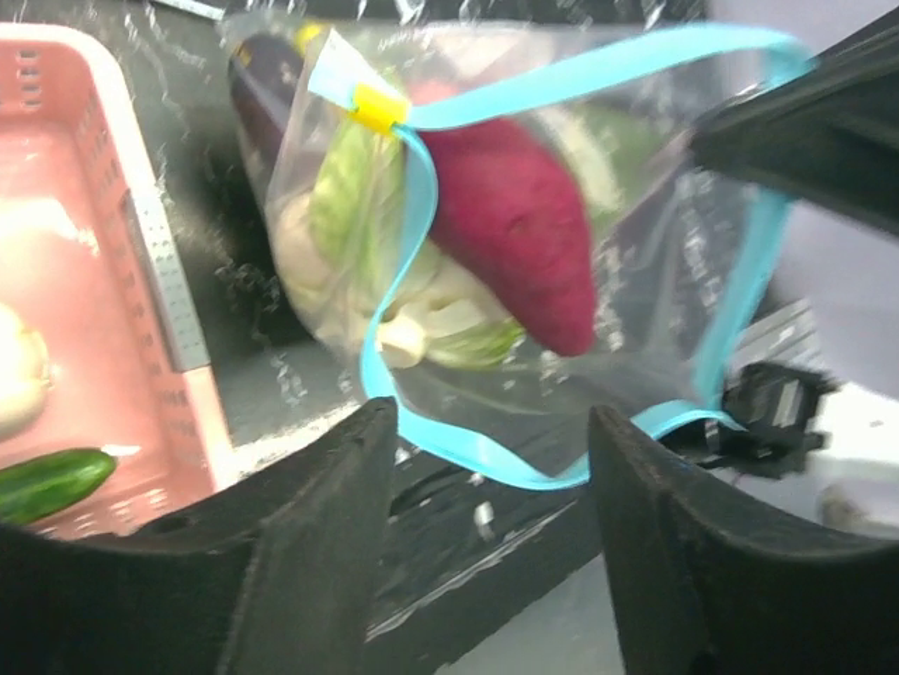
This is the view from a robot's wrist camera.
Guess how far the bag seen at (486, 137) is from the lens.
A: 7.6 inches
B: 11.6 inches
C: 17.8 inches
A
